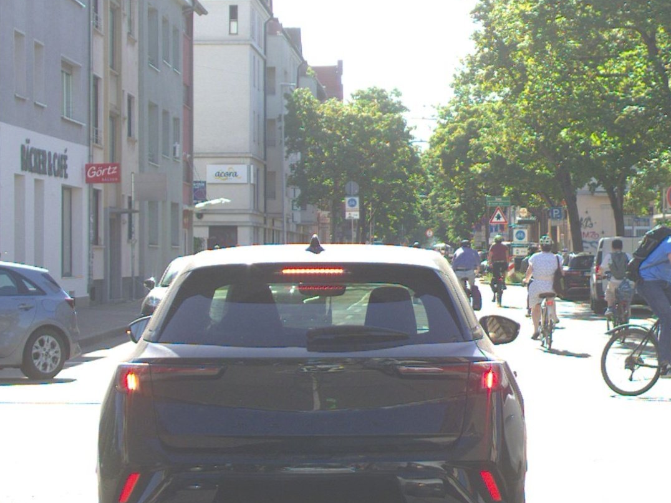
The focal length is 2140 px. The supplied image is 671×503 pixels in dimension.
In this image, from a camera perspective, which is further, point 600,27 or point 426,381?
point 600,27

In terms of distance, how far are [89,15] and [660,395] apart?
29.8 metres

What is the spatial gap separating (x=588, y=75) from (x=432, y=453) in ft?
130

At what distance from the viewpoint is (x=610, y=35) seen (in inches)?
1685

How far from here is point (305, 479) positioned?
27.0ft

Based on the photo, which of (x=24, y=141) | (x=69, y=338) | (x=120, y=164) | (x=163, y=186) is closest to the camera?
(x=69, y=338)

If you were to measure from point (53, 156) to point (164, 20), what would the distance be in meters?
18.7

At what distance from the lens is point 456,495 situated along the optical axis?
8338 mm

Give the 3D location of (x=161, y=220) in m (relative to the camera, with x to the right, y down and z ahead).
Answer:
(-5.05, -0.87, 62.34)

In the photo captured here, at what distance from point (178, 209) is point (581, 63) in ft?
70.9

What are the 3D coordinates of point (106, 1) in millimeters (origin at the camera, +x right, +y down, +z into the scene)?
(-5458, -5918, 51266)

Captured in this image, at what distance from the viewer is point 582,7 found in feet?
142

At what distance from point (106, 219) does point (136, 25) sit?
323 inches

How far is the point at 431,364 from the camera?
27.0ft

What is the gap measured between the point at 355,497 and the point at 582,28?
35.6 m

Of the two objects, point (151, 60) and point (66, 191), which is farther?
point (151, 60)

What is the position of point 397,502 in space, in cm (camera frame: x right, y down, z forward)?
(24, 95, 817)

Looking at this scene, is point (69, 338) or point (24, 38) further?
point (24, 38)

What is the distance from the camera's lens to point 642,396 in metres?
21.4

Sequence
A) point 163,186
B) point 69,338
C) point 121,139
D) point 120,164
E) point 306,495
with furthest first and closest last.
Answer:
point 163,186
point 121,139
point 120,164
point 69,338
point 306,495

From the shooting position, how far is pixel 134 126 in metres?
57.8

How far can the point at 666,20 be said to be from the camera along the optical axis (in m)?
41.2

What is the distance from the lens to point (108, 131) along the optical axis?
51.7 m
